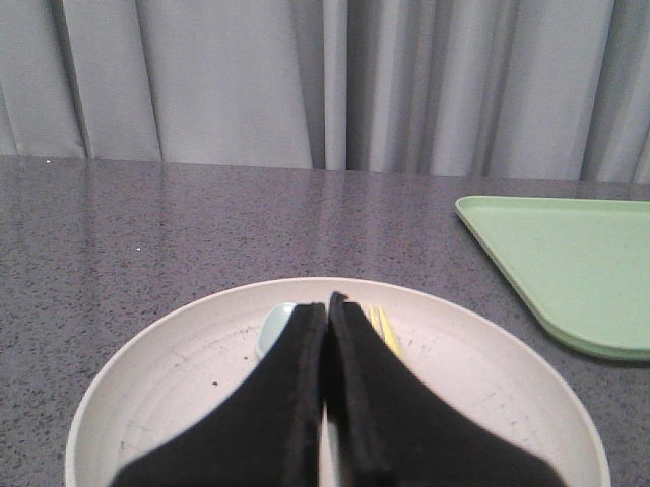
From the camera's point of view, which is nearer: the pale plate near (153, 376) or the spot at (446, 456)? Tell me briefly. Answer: The spot at (446, 456), it seems.
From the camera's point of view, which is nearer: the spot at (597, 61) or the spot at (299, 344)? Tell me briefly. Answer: The spot at (299, 344), it seems.
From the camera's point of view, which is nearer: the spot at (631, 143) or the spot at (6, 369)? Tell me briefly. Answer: The spot at (6, 369), it seems.
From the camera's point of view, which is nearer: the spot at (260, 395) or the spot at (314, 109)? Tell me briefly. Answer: The spot at (260, 395), it seems.
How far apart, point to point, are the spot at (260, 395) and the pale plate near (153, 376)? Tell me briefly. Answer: Close to 171mm.
